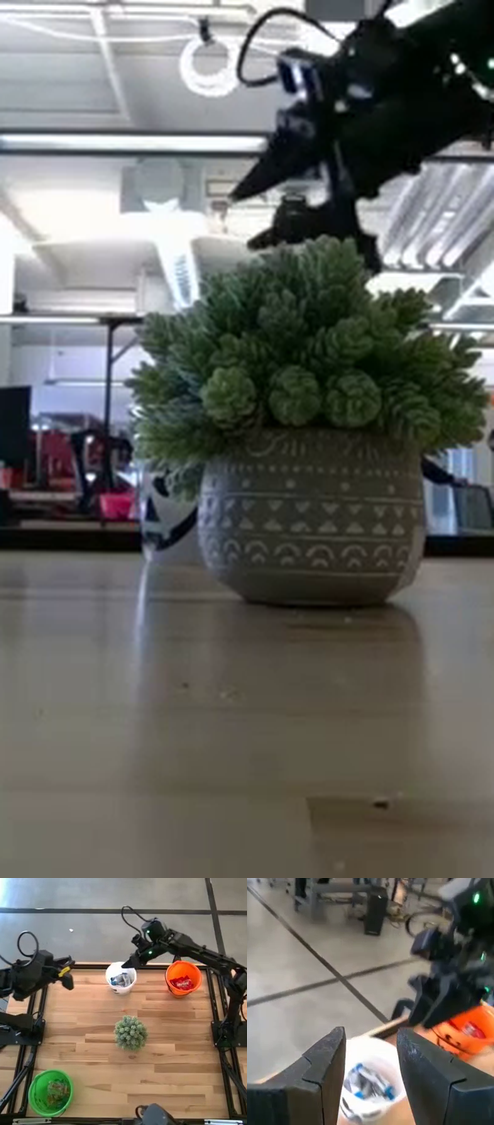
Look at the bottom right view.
The forward distance from the fingertips along the tool axis to the white bucket near (368, 1082) is 301 mm.
Aligning the fingers with the white bucket near (368, 1082), as seen in the wrist camera, takes a vertical move of 276 mm down.
